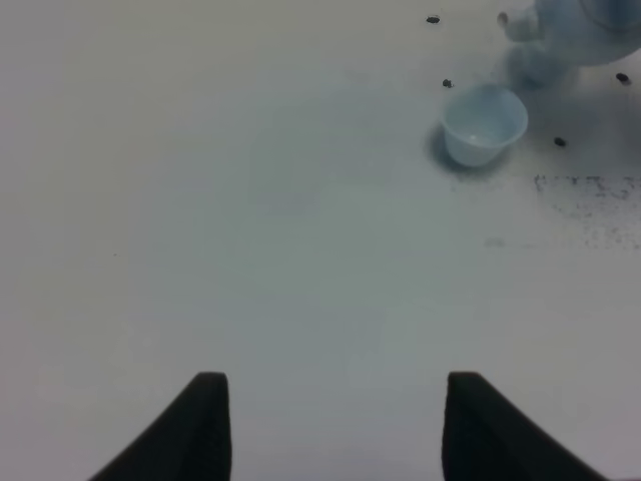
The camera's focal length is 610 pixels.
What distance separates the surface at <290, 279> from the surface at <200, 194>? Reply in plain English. The direct distance between the surface at <290, 279> and the surface at <200, 194> works out to 0.083 m.
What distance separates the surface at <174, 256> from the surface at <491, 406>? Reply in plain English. The direct distance between the surface at <174, 256> and the surface at <491, 406> works out to 0.274 m.
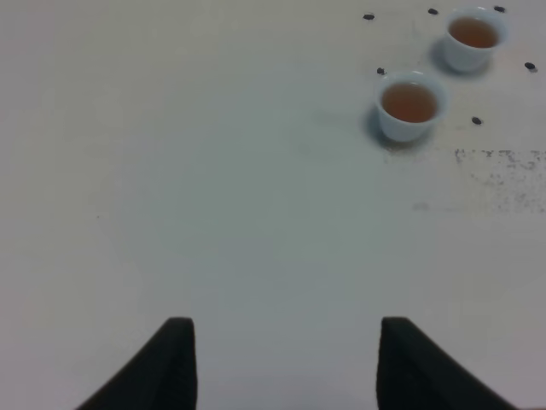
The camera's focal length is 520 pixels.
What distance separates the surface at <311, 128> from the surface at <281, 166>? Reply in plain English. The direct distance between the surface at <311, 128> and the surface at <281, 166> works out to 0.045 m.
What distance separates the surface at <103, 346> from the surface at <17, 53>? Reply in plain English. The direct distance between the surface at <103, 346> and the surface at <17, 53> works out to 0.280 m.
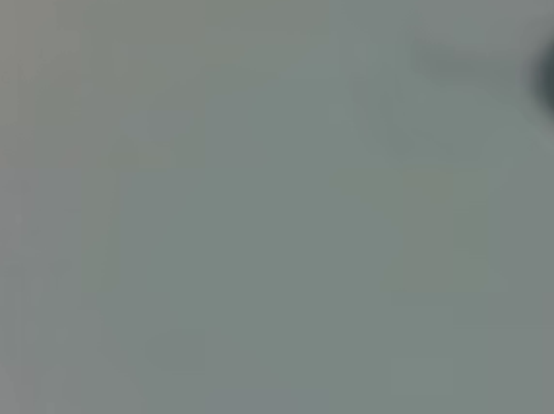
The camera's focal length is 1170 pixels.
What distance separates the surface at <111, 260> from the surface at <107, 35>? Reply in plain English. The direct distance between the surface at <111, 260> and the surface at <107, 35> works out to 0.096 m.
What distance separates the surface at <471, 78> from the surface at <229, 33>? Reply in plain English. The direct distance between the surface at <471, 78> and the surface at <229, 33> works out to 0.087 m.
